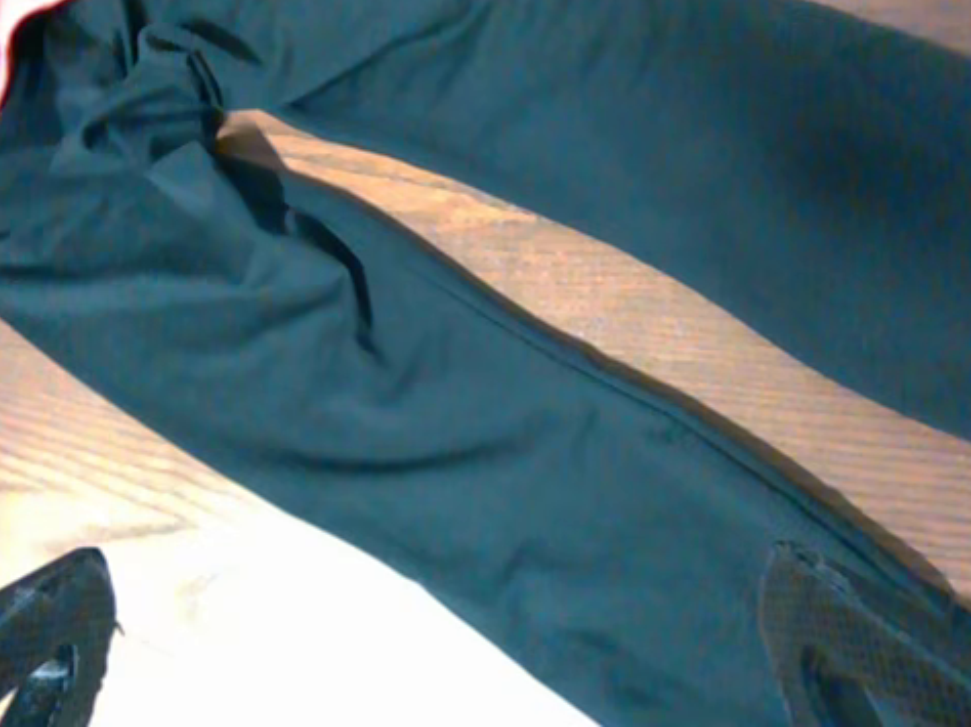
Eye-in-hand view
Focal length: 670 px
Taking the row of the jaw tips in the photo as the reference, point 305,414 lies above it.
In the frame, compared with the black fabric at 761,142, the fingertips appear lower.
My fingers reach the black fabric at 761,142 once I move 14 cm to the right, 4 cm up and 23 cm forward.
